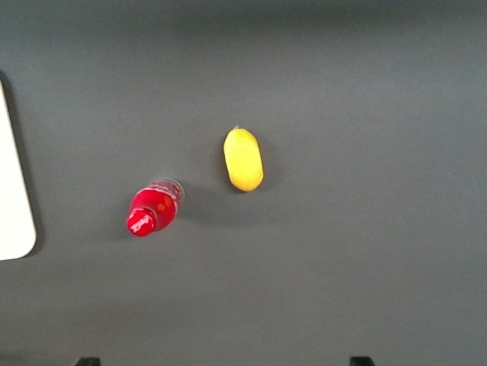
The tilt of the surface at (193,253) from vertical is 90 degrees.
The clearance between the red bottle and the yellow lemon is 64 mm.
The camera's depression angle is 83 degrees.
